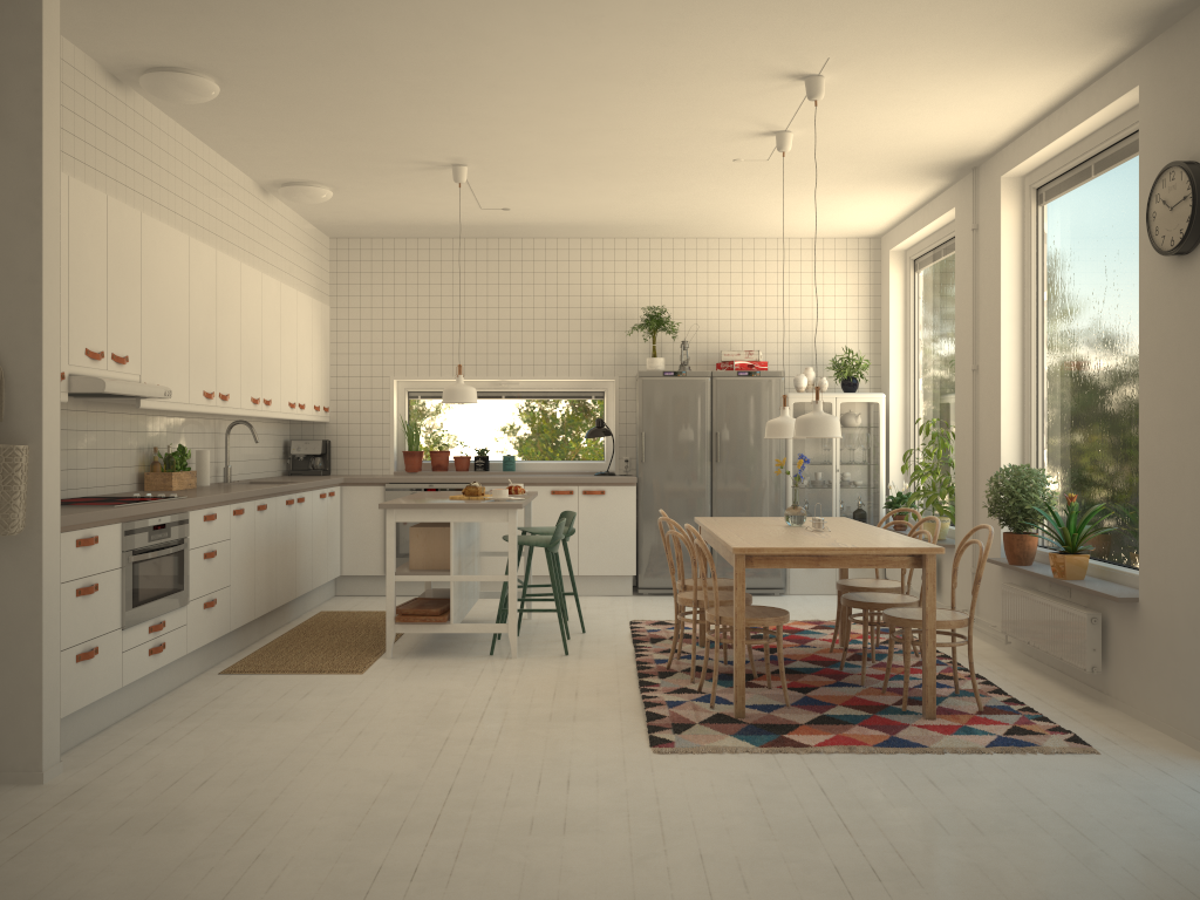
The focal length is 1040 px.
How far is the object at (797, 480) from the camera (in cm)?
552.3
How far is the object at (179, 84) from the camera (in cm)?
484.9
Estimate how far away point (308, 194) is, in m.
6.872
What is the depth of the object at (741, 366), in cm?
834.5
